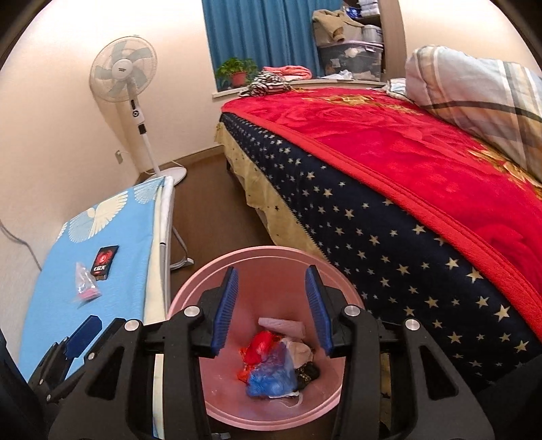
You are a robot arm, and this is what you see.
(1) Is the surface at (223, 377) out past 200mm from the camera?
Solution: yes
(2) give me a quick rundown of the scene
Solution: It's a bedroom with a bed on the right under a red cover and a table with a light blue cloth on the left. A round pink tub with some crumpled items in it sits between them. Blue curtains, a potted plant and some storage are at the back.
(3) Are the camera and the red blanket near (389, 152) more than 100mm apart?
Solution: yes
(4) How far does the camera sit from the star-patterned navy mattress cover near (372, 244)?
Solution: 183mm
(5) How far are the surface at (277, 94) and the pale pink scrap near (280, 326) from each other?
Solution: 949mm
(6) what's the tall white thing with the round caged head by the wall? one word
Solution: Fan
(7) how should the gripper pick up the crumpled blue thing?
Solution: Pinch a loose fold gently and lift slowly so it doesn't tear or drag the other items along.
